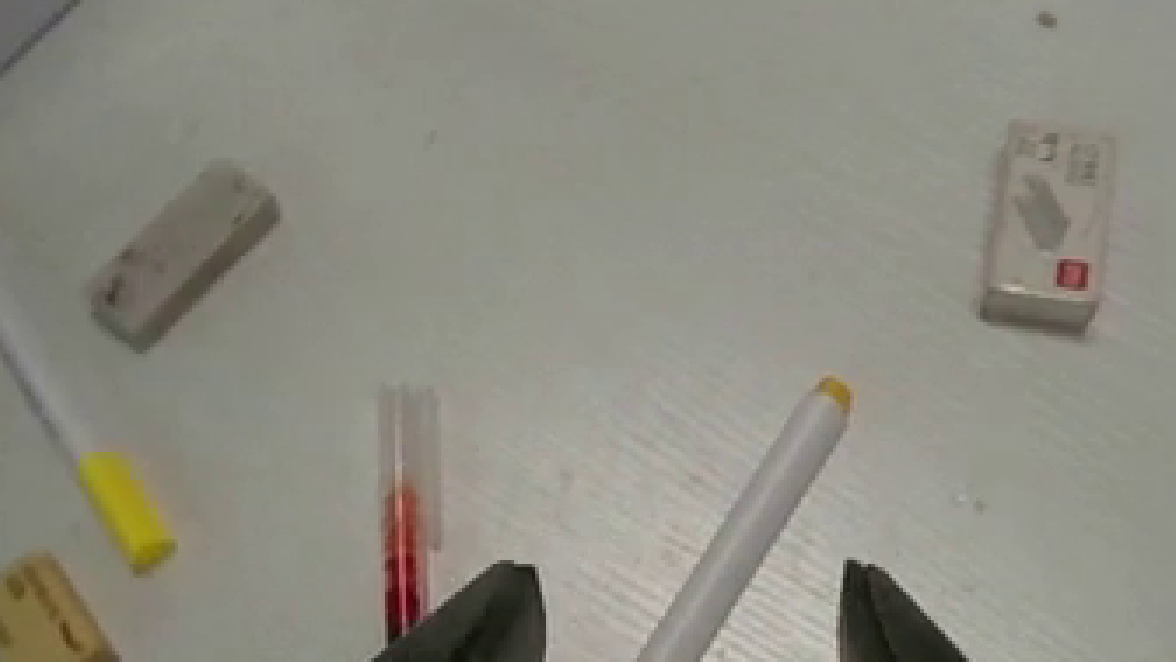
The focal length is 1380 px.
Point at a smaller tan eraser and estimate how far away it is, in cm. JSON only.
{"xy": [222, 215], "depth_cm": 37.5}
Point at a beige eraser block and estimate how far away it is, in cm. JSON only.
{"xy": [26, 614], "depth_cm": 33.3}
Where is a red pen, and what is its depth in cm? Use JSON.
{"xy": [407, 408], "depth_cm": 36.7}
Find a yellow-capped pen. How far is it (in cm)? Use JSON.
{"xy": [796, 460], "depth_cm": 35.9}
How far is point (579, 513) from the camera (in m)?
0.358
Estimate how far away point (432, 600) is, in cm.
34.8
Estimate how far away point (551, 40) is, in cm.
41.0
